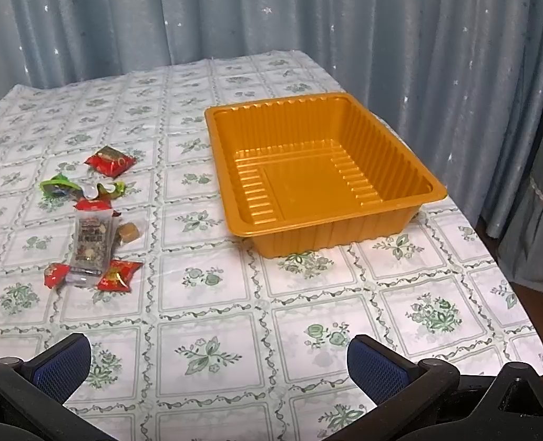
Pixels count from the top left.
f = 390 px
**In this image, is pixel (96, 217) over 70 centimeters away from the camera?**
No

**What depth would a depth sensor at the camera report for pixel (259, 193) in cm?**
48.0 centimeters

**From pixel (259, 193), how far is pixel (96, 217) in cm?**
19.5 centimeters

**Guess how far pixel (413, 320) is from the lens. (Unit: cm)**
32.9 centimeters

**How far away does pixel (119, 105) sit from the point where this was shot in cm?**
72.3 centimeters

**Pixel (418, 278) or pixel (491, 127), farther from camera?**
Pixel (491, 127)

